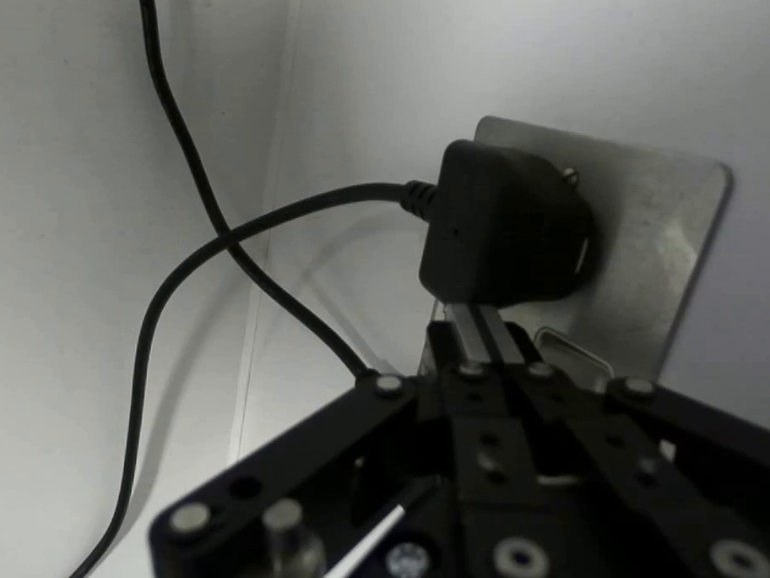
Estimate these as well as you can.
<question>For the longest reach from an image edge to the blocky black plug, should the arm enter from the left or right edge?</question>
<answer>left</answer>
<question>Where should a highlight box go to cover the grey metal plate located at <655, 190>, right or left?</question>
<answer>right</answer>
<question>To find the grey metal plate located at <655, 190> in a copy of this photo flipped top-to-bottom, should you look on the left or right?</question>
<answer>right</answer>
